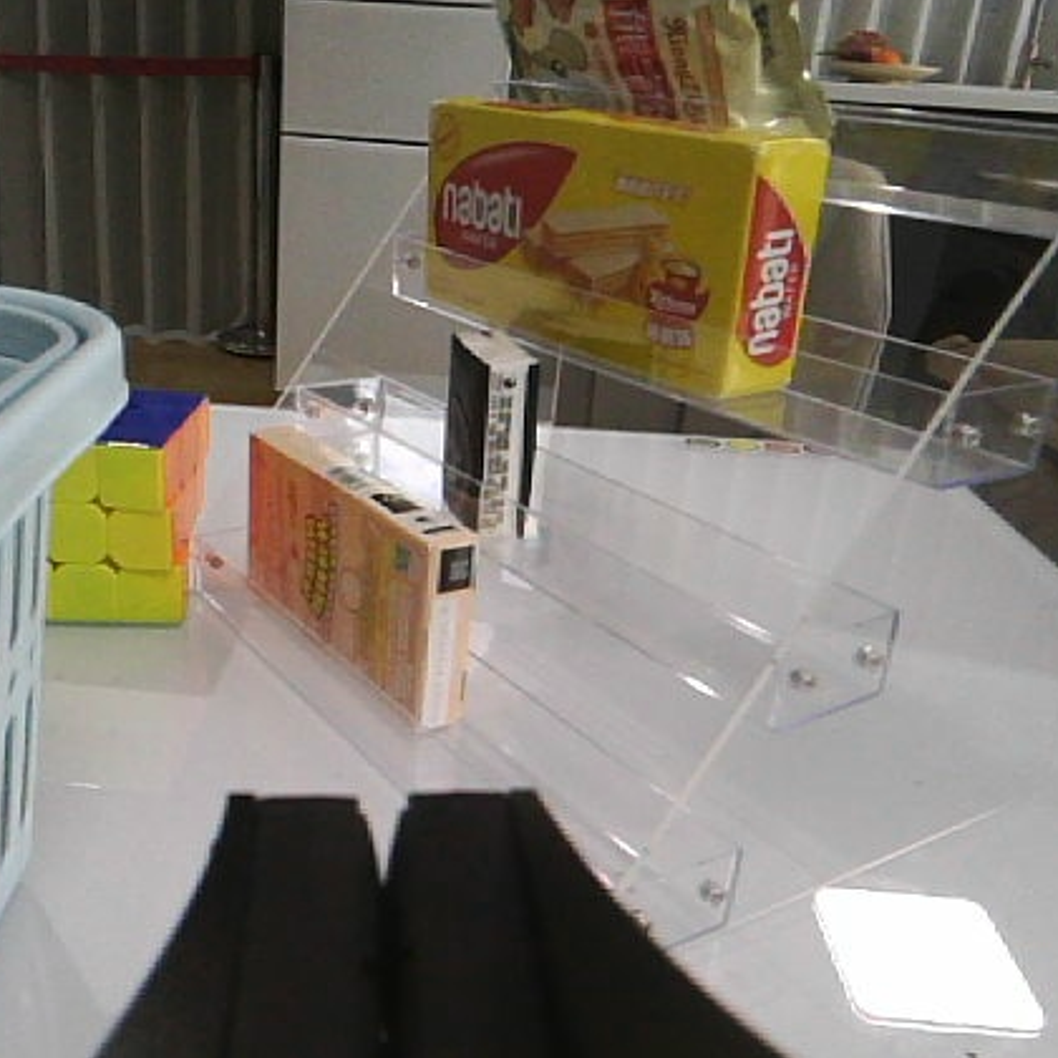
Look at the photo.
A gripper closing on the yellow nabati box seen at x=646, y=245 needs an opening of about 9.2 centimetres.
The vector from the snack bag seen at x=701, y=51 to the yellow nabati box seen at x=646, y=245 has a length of 7.9 centimetres.
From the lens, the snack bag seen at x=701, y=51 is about 47.9 centimetres away.
